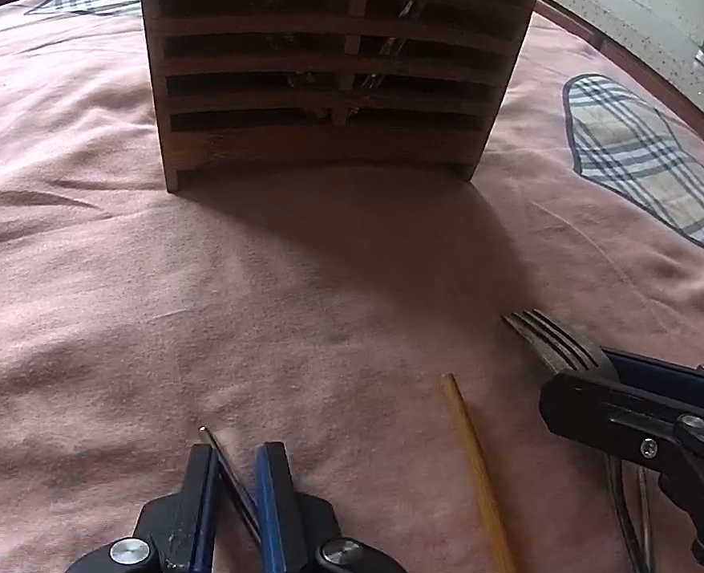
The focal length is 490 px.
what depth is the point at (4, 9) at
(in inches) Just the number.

12.4

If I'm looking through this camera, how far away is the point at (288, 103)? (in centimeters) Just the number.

17.4

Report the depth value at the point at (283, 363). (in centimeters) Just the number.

14.2

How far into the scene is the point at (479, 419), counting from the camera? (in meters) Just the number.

0.144

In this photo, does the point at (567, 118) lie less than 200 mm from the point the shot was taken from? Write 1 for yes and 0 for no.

0

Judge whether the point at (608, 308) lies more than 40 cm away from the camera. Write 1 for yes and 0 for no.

0

